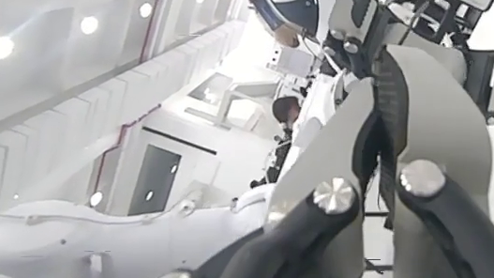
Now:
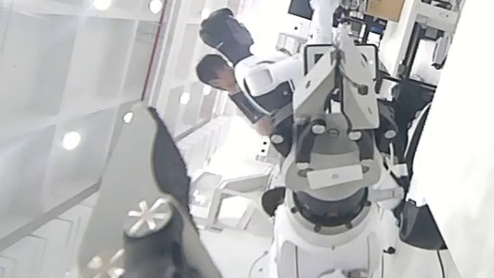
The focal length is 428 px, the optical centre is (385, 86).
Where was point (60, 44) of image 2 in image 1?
out of view
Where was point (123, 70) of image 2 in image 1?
out of view
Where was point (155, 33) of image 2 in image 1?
out of view
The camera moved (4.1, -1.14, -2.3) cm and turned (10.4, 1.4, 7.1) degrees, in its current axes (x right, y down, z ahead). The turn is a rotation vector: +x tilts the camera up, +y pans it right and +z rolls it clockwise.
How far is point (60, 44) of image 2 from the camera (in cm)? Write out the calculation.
Same point in image 1: out of view, so can't triangulate
Estimated depth: about 421.3 cm
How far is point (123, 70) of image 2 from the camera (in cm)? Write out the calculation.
Same point in image 1: out of view, so can't triangulate
Estimated depth: about 500.1 cm
